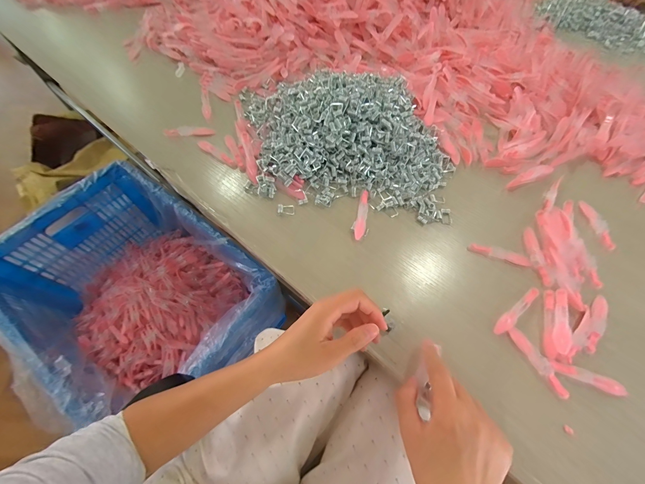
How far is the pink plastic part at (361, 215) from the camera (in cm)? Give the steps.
Edge pixels: (363, 190), (358, 240)
Actual size ≈ 7.0 cm
Apparent size = √((363 − 358)² + (240 − 190)²) = 50 px
Focal length ≈ 280 px
Distance = focal length × actual size ÷ apparent size = 280 × 7.0 ÷ 50 = 39.2 cm
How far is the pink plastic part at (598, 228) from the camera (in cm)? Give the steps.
Edge pixels: (581, 201), (613, 249)
Actual size ≈ 8.1 cm
Apparent size = √((613 − 581)² + (249 − 201)²) = 58 px
Distance = focal length × actual size ÷ apparent size = 280 × 8.1 ÷ 58 = 39.1 cm
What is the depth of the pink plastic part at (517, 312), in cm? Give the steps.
Edge pixels: (538, 290), (495, 333)
Actual size ≈ 7.2 cm
Apparent size = √((538 − 495)² + (333 − 290)²) = 61 px
Distance = focal length × actual size ÷ apparent size = 280 × 7.2 ÷ 61 = 33.0 cm
